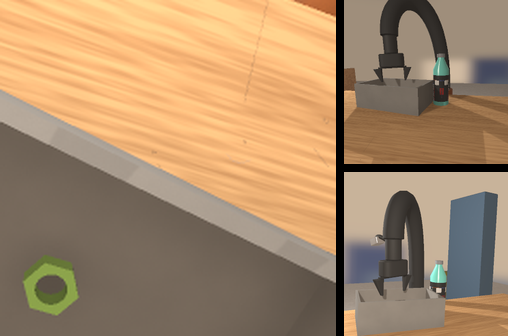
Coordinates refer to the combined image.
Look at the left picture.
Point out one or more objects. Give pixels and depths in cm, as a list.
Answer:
- nut (45, 298): 23.3 cm

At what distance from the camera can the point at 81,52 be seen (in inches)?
9.13

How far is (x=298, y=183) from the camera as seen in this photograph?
0.270m

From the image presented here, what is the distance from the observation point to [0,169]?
0.226 m

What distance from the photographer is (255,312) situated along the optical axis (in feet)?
0.893
